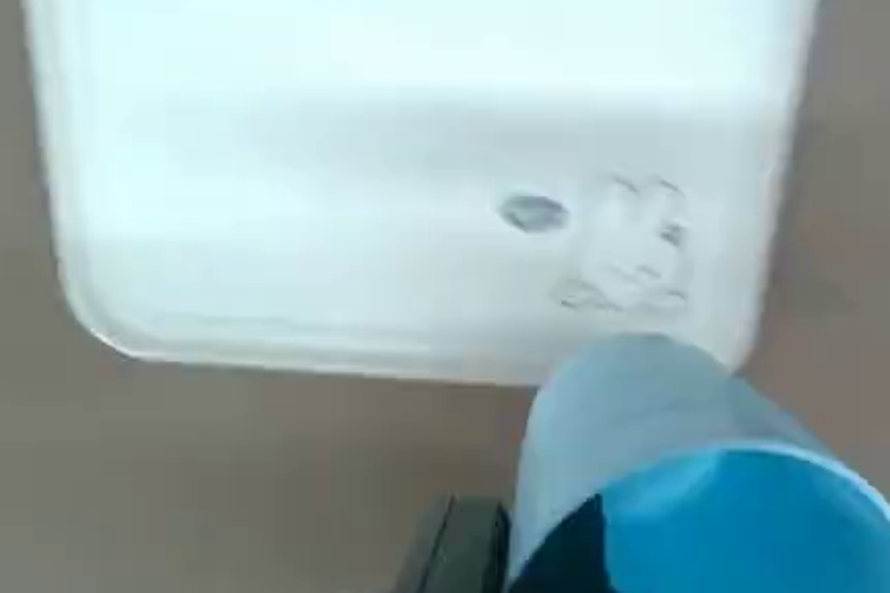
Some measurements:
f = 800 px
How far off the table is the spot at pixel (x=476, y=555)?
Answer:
Its height is 24.4 cm.
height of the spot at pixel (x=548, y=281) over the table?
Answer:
It's 0.0 cm up.
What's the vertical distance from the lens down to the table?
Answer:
It's 34.6 cm up.
